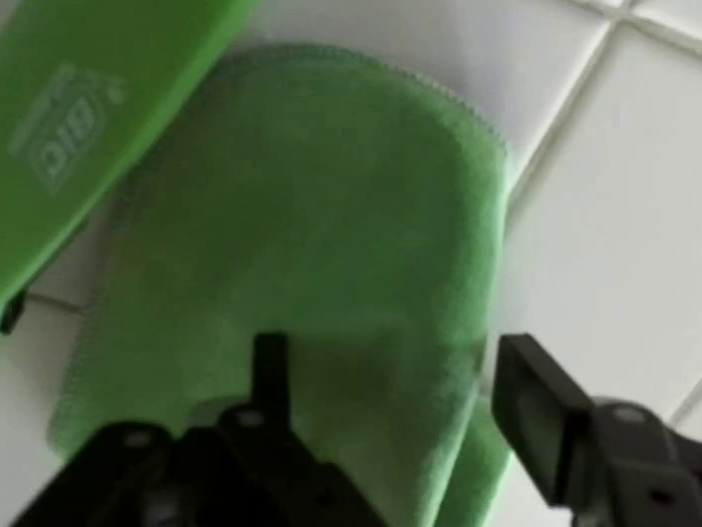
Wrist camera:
<question>Range to the green lighter at x=73, y=136?</question>
<answer>About 141 mm.</answer>
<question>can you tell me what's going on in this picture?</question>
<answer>a black robot gripper is over a green cloth on white tiles, with a green bic-branded object at the upper left.</answer>
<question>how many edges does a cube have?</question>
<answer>12 edges</answer>
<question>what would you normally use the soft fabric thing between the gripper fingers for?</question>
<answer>it's normally used for wiping or drying surfaces.</answer>
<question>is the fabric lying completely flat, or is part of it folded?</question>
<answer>part of it is folded over near the bottom right.</answer>
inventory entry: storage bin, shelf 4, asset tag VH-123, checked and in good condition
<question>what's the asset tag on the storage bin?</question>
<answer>VH-123</answer>
